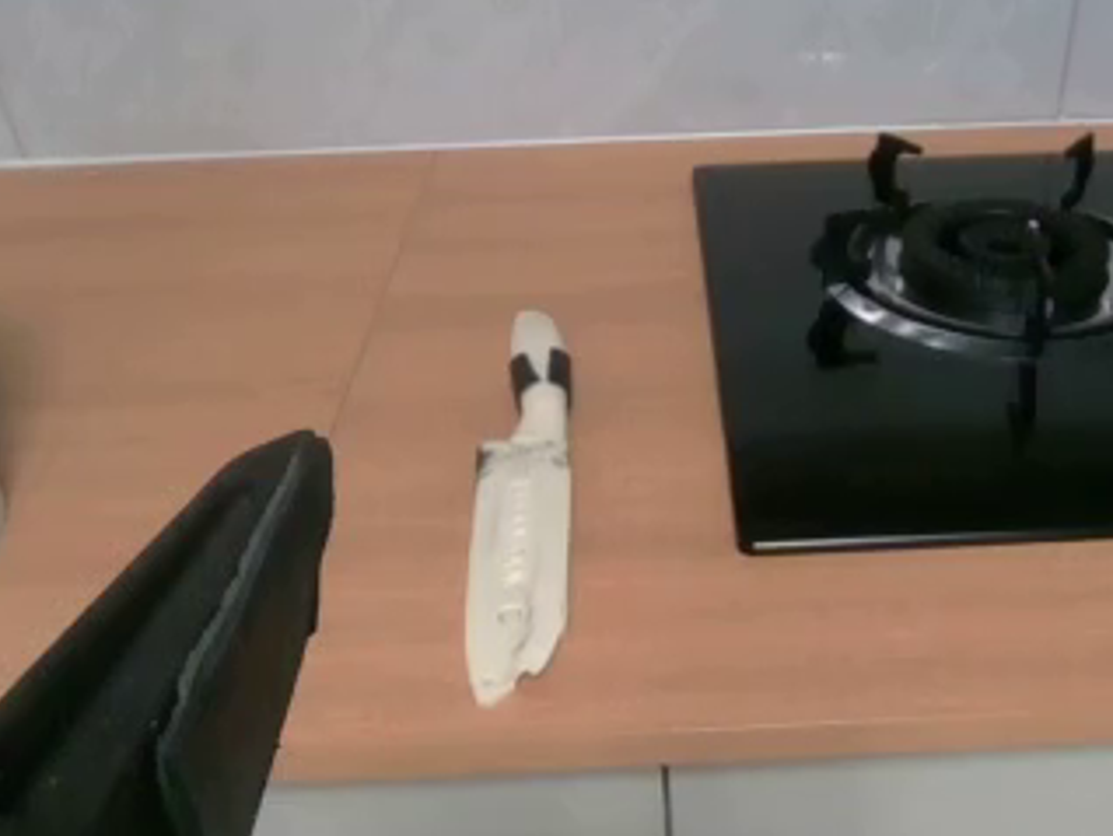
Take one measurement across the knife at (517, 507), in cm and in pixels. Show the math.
Real span ≈ 4.2 cm
Edge pixels: (472, 506), (567, 509)
Apparent span = √((567 - 472)² + (509 - 506)²) = 95 px
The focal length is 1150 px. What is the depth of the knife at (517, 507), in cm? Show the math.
Depth = focal length × real span / apparent span = 1150 × 4.2 / 95 = 50.8 cm
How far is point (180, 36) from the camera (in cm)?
83.2
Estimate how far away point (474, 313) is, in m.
0.65
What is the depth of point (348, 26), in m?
0.83
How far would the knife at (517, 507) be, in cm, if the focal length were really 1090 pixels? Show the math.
Depth = focal length × real span / apparent span = 1090 × 4.2 / 95 = 48.2 cm
